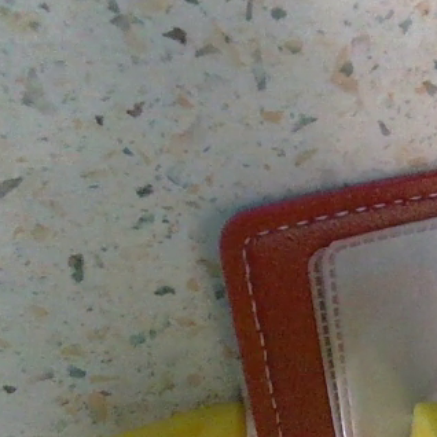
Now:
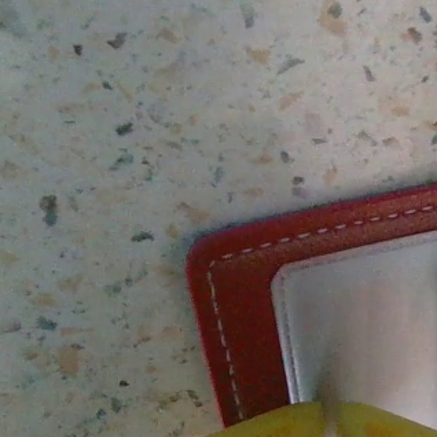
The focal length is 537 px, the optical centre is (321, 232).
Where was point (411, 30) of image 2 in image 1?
[426, 84]
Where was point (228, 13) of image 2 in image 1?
[241, 77]
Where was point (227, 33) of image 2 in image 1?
[240, 97]
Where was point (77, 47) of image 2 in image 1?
[99, 118]
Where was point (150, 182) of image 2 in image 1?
[170, 239]
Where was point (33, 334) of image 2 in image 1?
[65, 382]
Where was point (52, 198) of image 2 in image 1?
[79, 256]
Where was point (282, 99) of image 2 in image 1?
[297, 156]
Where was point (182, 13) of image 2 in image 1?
[196, 80]
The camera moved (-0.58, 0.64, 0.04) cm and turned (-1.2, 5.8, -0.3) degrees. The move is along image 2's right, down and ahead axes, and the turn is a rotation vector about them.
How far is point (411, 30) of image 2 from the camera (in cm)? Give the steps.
In image 1: (426, 84)
Lens distortion: small
With the camera's turn undone = (426, 84) rotated by (1.2, -5.8, 0.3) degrees = (372, 74)
Shift in y = 74 - 30 = 44 px
Pixels from centre = 74 - 232 = -158 px
Depth = (focal length * move down - pixels from centre * move ahead) / shift = (537 * 0.64 - (-158) * 0.04) / 44 = (343.68 - (-6.32)) / 44 = 350 / 44 = 8.0 cm
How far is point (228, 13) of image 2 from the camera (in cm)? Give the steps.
In image 1: (241, 77)
Lens distortion: small
With the camera's turn undone = (241, 77) rotated by (1.2, -5.8, 0.3) degrees = (185, 61)
Shift in y = 61 - 13 = 48 px
Pixels from centre = 61 - 232 = -171 px
Depth = (focal length * move down - pixels from centre * move ahead) / shift = (537 * 0.64 - (-171) * 0.04) / 48 = (343.68 - (-6.84)) / 48 = 350.52 / 48 = 7.3 cm
